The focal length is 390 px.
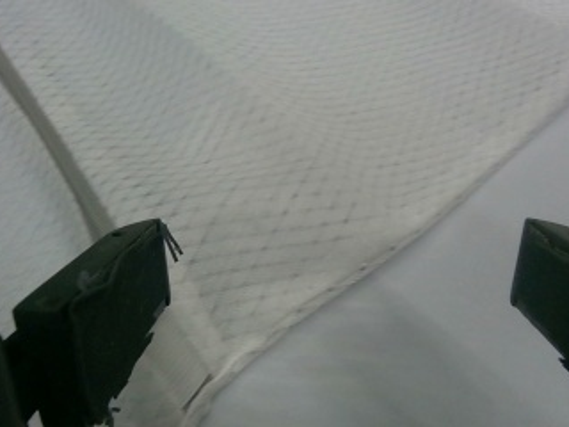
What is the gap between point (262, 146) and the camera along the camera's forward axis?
17.9 cm

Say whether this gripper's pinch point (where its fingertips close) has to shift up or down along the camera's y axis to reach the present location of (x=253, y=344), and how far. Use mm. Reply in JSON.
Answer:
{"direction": "down", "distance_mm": 38}

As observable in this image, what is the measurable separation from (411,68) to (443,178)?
67 millimetres

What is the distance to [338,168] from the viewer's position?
0.174 meters

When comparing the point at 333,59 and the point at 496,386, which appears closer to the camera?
the point at 496,386

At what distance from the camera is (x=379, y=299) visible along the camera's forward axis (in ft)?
0.490

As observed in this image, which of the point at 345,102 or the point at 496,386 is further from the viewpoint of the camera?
the point at 345,102

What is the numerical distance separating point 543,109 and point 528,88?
14mm

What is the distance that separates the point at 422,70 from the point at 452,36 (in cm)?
3.3

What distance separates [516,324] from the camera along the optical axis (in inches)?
5.62

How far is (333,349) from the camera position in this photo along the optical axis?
13.9 centimetres

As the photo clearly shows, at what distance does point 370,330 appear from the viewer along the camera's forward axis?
144 mm

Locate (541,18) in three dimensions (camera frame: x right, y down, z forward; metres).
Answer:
(0.148, -0.112, 0.212)

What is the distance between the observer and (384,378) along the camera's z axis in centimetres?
13.5

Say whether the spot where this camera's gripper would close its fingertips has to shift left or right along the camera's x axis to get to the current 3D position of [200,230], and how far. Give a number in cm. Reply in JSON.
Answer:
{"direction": "left", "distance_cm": 5.0}

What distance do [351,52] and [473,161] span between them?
86 mm

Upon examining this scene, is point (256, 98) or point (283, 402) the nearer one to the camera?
point (283, 402)

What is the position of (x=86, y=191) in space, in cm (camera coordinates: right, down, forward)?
(-8.6, -1.0, 17.2)

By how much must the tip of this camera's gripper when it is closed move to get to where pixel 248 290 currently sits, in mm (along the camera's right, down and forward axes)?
(-29, 21, 38)

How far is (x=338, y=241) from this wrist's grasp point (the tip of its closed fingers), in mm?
49

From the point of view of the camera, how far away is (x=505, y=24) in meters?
0.212

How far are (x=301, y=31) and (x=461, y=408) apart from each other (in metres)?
0.193

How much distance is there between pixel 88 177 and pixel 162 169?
32mm

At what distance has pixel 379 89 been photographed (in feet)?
0.634

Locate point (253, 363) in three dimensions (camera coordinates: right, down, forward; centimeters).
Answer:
(-1.1, 5.3, 13.6)
